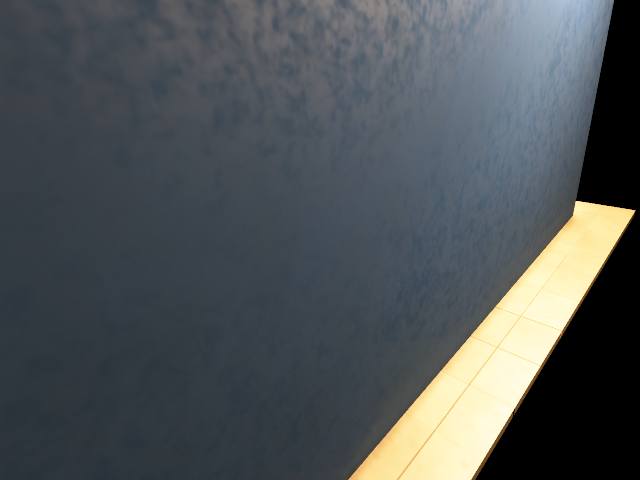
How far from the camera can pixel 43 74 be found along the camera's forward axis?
0.538 m

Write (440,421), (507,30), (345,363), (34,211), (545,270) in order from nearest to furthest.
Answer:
(34,211)
(345,363)
(507,30)
(440,421)
(545,270)

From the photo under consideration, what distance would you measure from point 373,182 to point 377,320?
0.490 meters

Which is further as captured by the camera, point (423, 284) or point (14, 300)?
point (423, 284)

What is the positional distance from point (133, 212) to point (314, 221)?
0.445 m

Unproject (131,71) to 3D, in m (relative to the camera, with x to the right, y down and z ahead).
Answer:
(-0.295, -0.264, 0.614)

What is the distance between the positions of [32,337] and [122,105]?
388mm

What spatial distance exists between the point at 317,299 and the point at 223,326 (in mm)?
297

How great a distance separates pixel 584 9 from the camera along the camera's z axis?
2.049 meters

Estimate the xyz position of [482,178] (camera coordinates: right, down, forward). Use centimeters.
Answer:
(69.0, -26.1, 166.4)

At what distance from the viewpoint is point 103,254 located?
65.2 cm

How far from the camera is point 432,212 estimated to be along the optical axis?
4.676 ft

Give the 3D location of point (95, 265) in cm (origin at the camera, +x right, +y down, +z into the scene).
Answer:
(-37.1, 4.2, 64.8)

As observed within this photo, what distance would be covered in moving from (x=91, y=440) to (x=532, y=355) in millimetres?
1871

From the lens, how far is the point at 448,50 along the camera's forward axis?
1.235 meters

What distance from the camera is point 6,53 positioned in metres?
0.506

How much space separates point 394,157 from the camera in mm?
1172

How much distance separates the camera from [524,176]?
2.034 metres

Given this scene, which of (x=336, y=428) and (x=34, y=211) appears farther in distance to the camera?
(x=336, y=428)

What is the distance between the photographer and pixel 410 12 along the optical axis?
1.058m

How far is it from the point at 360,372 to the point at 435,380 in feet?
2.178

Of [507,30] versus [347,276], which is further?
[507,30]

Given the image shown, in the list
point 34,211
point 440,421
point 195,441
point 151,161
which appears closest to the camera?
point 34,211
